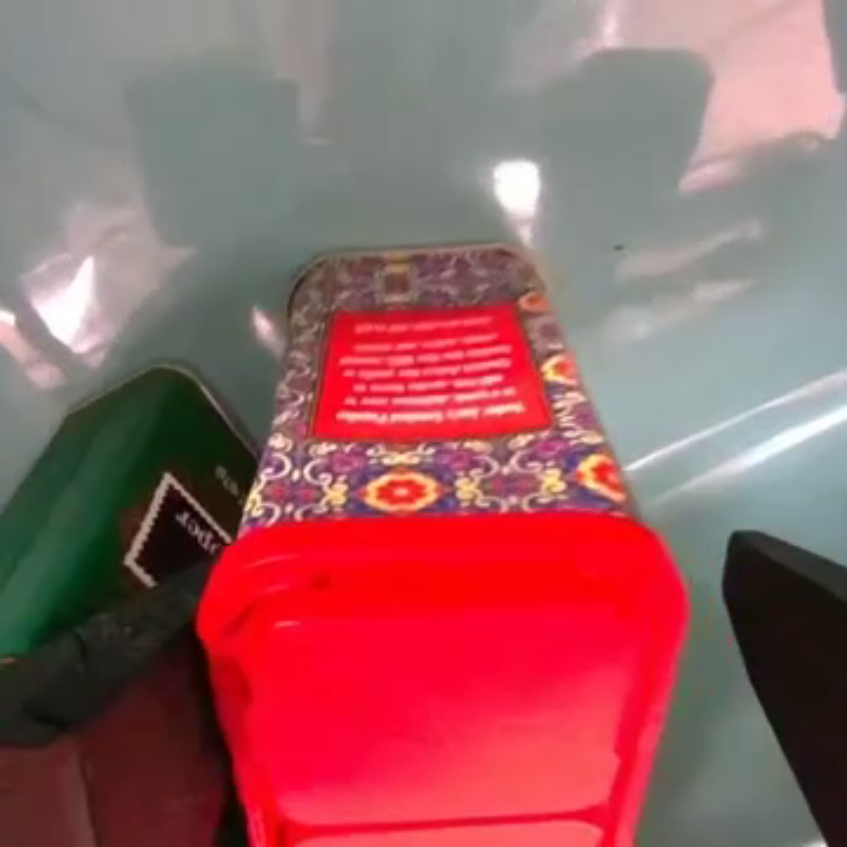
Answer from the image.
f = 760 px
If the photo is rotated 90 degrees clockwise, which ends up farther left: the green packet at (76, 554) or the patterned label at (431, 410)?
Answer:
the green packet
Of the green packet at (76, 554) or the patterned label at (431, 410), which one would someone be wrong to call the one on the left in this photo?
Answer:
the patterned label
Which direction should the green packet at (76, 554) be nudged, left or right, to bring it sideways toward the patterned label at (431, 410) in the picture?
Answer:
right
